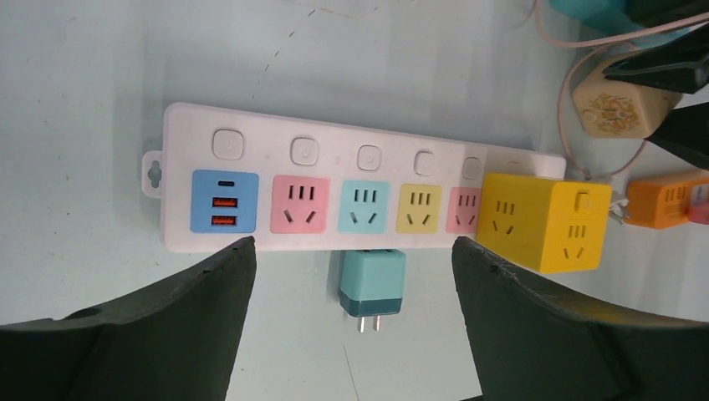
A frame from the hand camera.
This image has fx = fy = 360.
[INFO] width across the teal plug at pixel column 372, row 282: 4.5 centimetres
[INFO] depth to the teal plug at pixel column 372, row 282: 24.3 centimetres
